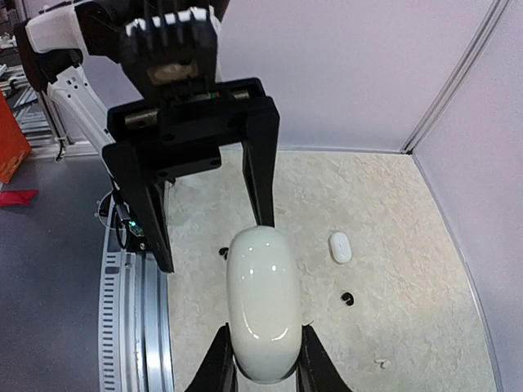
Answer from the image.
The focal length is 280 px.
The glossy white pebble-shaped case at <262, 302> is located 29 millimeters from the end effector's fingertips.
